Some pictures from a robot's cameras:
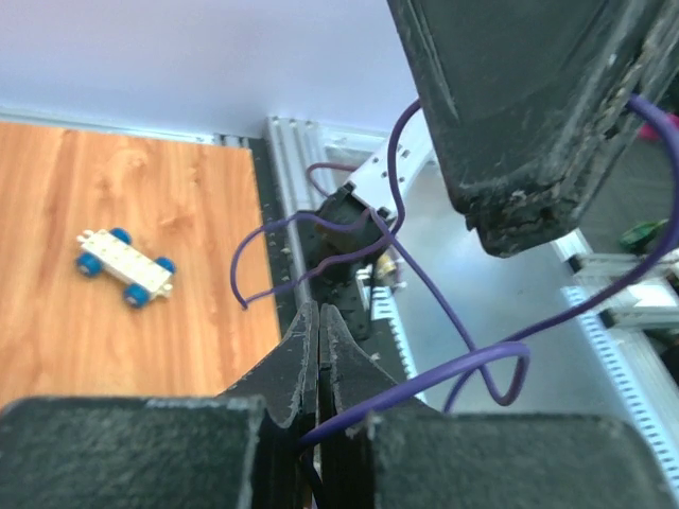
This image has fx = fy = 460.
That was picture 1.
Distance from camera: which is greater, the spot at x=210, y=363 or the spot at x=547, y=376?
the spot at x=547, y=376
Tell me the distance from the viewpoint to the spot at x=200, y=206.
roughly 24.3 in
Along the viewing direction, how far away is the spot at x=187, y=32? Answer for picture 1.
roughly 24.8 in
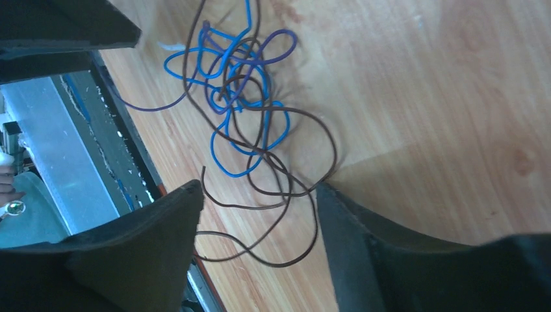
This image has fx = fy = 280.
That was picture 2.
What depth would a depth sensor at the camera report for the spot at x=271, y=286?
roughly 8.5 in
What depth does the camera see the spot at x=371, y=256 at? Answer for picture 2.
roughly 2.8 in
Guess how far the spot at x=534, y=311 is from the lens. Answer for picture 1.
roughly 28.5 in
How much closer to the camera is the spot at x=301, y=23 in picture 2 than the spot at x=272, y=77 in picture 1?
23.4 in
